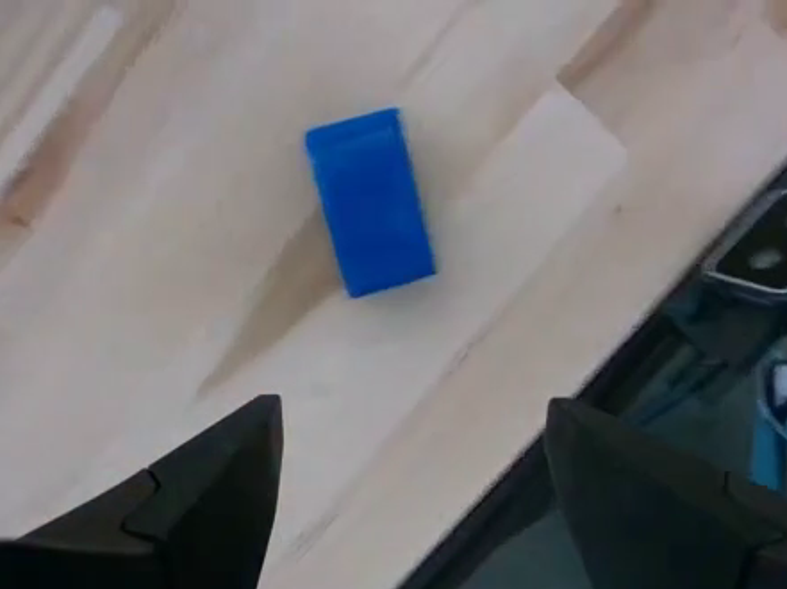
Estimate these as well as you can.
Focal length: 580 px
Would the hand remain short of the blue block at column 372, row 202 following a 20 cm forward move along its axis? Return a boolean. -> False
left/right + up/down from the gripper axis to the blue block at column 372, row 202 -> 0.5 cm to the left, 2.6 cm up
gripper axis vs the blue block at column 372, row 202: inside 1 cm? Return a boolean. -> False
